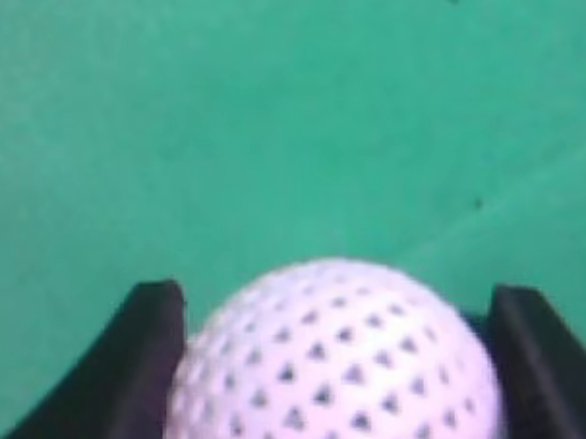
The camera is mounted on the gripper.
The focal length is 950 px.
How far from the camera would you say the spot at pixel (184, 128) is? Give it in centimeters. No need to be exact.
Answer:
Approx. 13 cm.
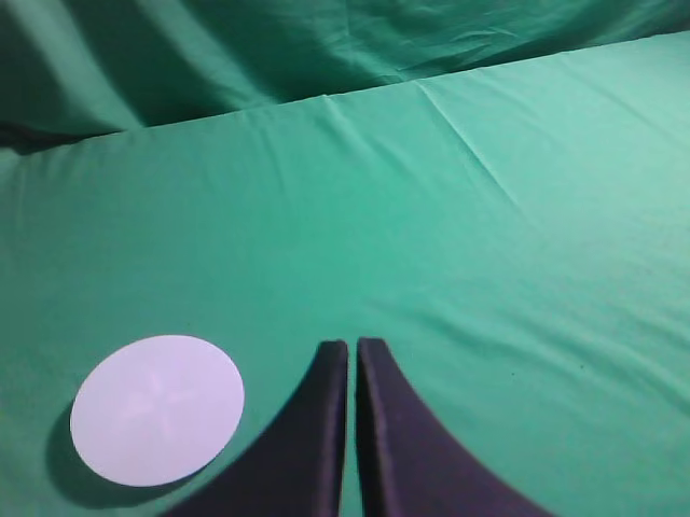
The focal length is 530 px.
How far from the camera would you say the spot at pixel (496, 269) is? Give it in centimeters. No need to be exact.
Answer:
Approx. 48 cm.
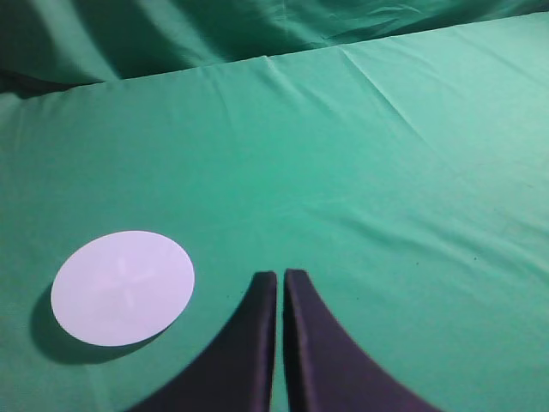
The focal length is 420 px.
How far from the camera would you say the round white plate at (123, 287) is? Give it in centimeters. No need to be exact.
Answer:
Approx. 37 cm.
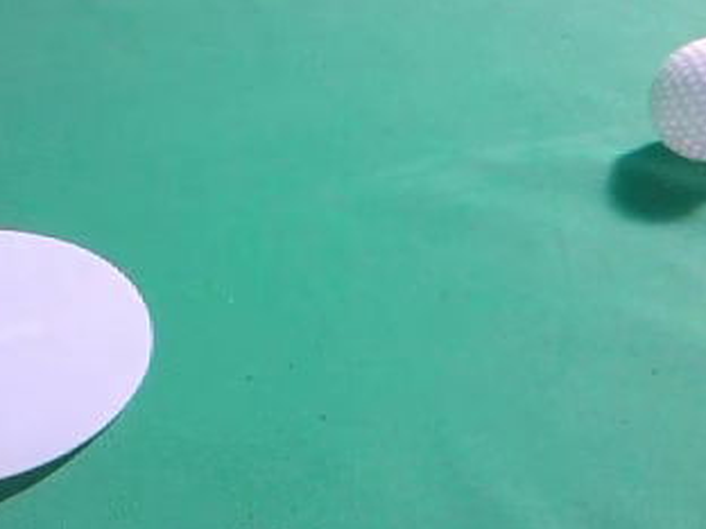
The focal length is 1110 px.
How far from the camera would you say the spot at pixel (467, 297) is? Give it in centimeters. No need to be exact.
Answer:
Approx. 35 cm.
